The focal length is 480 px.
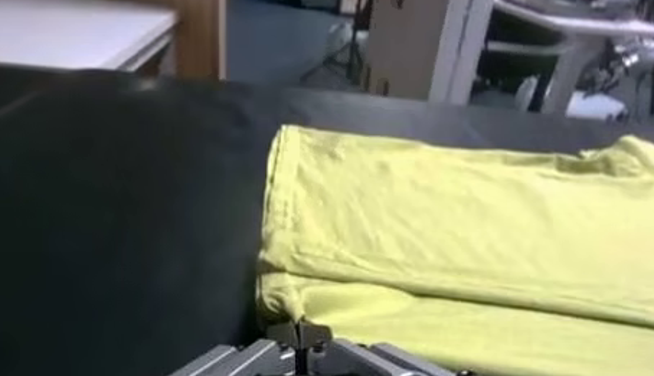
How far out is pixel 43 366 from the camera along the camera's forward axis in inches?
8.59

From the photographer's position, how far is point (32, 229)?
30.8 cm

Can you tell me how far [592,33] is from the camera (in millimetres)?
1445

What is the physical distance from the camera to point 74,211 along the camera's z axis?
334 mm

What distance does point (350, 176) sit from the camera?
0.414m

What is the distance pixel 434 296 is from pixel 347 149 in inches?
7.97

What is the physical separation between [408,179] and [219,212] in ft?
0.534

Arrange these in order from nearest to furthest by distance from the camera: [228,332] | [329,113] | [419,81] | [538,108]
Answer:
[228,332], [329,113], [419,81], [538,108]

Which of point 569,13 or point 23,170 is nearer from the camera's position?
point 23,170

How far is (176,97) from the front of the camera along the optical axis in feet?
1.863

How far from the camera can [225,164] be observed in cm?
43.0

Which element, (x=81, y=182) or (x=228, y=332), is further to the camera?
(x=81, y=182)

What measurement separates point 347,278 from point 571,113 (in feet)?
9.423

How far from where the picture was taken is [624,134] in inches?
24.98

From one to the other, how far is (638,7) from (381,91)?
193.8cm

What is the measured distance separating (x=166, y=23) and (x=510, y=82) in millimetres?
3341

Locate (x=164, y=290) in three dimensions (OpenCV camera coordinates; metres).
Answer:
(-0.099, 0.062, 0.278)

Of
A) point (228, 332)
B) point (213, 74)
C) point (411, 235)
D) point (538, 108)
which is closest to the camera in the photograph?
point (228, 332)

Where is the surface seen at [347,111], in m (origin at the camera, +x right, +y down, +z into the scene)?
(0.024, -0.092, 0.587)

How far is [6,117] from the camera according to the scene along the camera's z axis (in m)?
0.462

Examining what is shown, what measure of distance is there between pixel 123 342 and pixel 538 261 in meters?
0.268

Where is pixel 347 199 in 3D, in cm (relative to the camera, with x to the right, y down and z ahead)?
(1.6, 1.0, 37.9)
